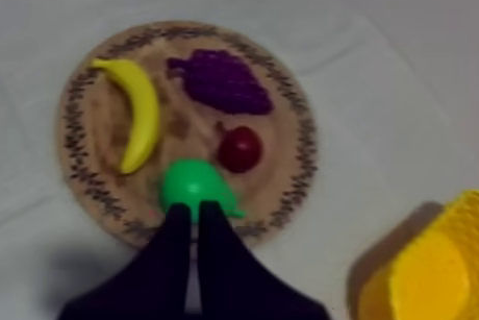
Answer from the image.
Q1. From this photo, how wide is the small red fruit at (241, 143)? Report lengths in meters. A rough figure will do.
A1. Approx. 0.05 meters.

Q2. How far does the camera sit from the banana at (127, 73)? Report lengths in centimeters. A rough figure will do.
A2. Approx. 45 centimeters.

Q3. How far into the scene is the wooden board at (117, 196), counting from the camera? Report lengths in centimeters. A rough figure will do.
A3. Approx. 41 centimeters.

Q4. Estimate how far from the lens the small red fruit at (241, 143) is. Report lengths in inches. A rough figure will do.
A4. Approx. 17 inches.

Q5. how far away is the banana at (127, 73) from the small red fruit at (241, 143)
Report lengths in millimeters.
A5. Approx. 150 millimeters.

